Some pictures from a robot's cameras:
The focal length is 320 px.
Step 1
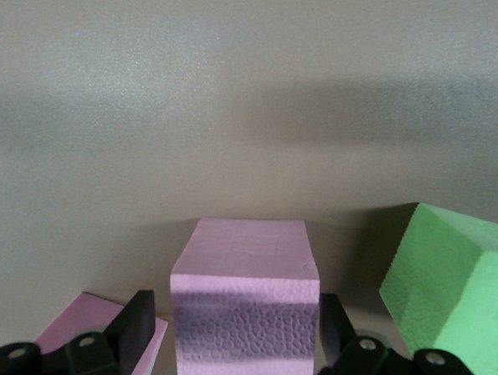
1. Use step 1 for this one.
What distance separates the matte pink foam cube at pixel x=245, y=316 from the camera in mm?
132
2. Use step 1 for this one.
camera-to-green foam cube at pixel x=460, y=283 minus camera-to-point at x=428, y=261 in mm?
-25
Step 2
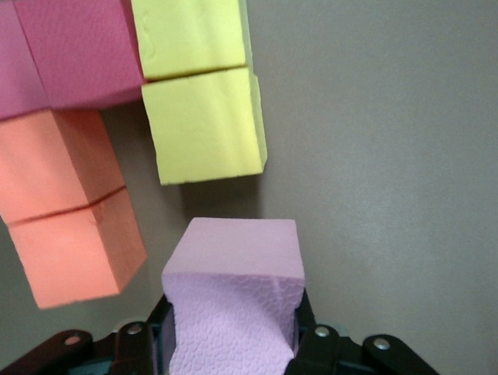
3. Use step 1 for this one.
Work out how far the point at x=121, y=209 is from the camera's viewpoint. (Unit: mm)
192
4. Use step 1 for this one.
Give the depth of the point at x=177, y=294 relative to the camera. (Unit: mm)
132
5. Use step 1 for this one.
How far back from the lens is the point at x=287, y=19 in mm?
158
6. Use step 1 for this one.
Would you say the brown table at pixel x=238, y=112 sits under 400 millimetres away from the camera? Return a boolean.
true
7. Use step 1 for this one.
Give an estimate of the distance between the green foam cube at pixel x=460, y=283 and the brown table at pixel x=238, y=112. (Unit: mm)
128
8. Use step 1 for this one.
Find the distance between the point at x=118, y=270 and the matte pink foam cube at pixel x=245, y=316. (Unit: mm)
108
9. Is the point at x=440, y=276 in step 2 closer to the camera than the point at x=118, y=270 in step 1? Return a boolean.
false
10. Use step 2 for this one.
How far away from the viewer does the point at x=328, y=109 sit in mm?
234
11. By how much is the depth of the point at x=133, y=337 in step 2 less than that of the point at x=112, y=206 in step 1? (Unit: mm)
81
